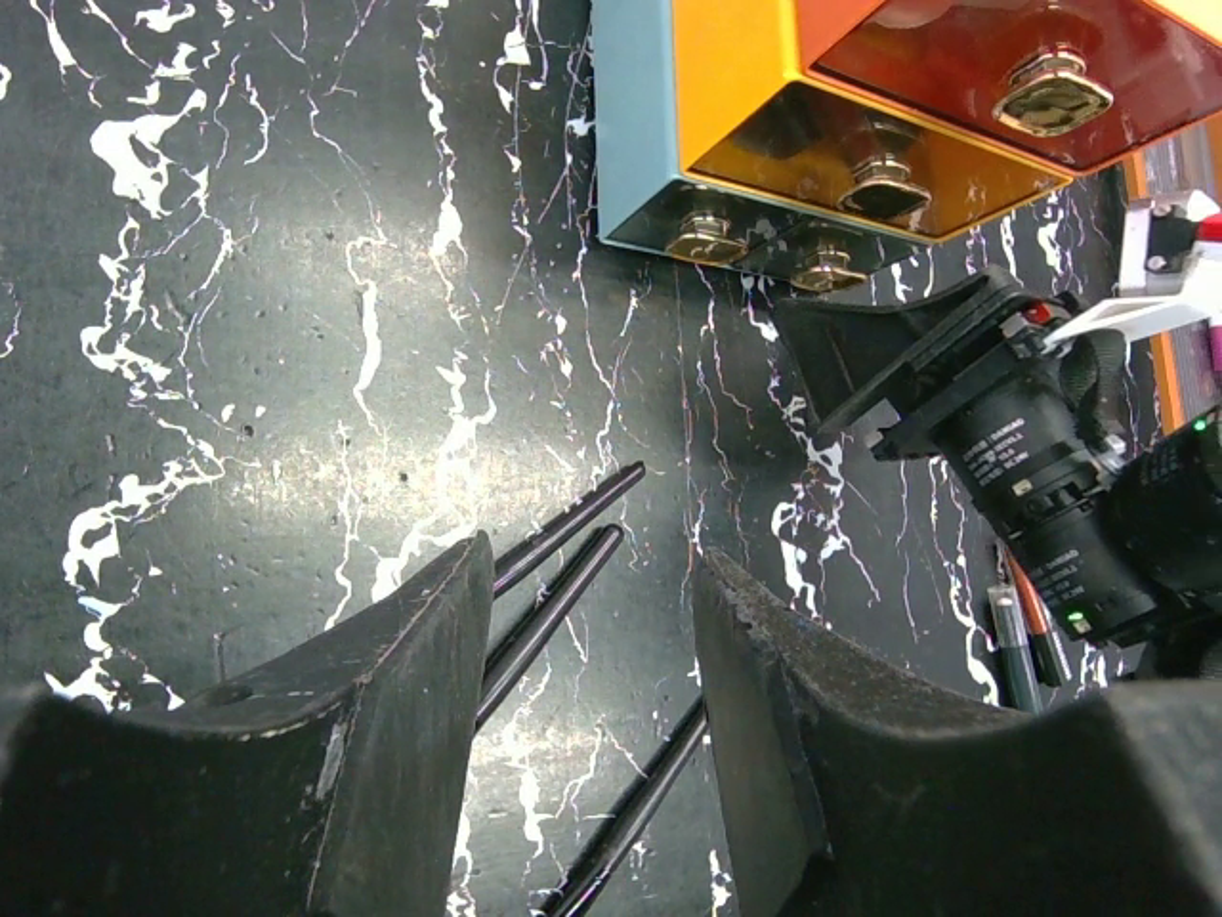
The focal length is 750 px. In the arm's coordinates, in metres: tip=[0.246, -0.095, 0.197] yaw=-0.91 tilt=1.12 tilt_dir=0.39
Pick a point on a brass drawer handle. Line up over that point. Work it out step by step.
Brass drawer handle: pixel (1054, 96)
Where the gripper would land: (377, 577)
Gap right in the picture ≈ 0.170 m
Gap up in the picture ≈ 0.158 m
Picture right, in the arm's axes = (cos(yaw), sin(yaw)) = (cos(-0.91), sin(-0.91)) = (0.614, -0.790)
Picture up, in the arm's axes = (-sin(yaw), cos(yaw)) = (0.790, 0.614)
Move = gap right · picture right + gap up · picture up = 0.170 · (0.614, -0.790) + 0.158 · (0.790, 0.614) = (0.229, -0.037) m
New position = tip + move = (0.246, -0.095) + (0.229, -0.037) = (0.475, -0.132) m
Length of the move = √(0.229² + (-0.037)²) = 0.232 m
Lined up before the move (within 0.02 m)? 0.232 ≥ 0.02, so no
